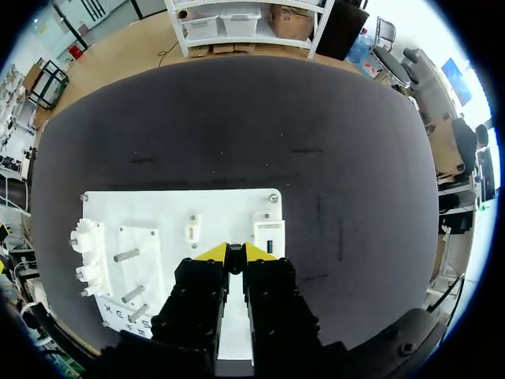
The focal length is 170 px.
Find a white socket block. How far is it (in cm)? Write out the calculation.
Position in the image: (268, 229)
Edge pixels: (253, 239), (285, 239)
Apparent size = 285 - 253 = 32 px
Physical size ≈ 3.0 cm
Distance = focal length × physical size / apparent size = 170 × 3.0 / 32 = 15.9 cm
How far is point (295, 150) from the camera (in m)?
0.194
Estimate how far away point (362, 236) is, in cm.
17.8
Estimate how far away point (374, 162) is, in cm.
19.4
